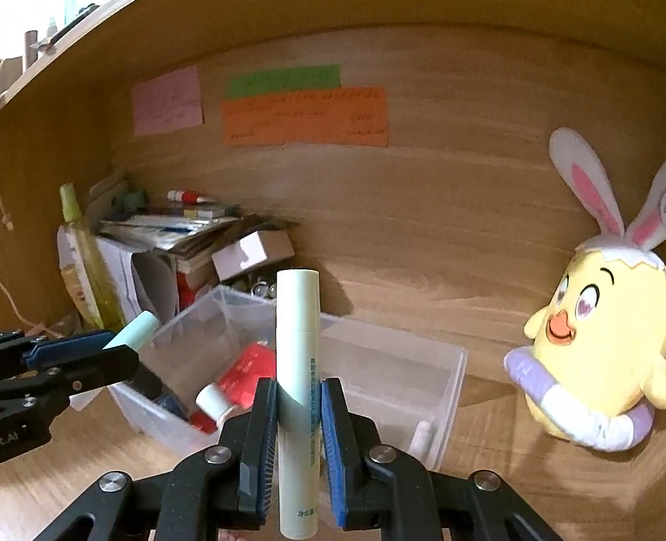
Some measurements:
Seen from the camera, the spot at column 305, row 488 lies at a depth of 10.3 centimetres.
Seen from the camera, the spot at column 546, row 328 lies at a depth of 25.9 centimetres.
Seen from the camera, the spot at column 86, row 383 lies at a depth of 12.1 centimetres.
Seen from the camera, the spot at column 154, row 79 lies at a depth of 39.3 centimetres.
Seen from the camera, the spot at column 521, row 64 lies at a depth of 24.4 centimetres.
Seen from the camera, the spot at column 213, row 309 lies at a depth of 34.1 centimetres.
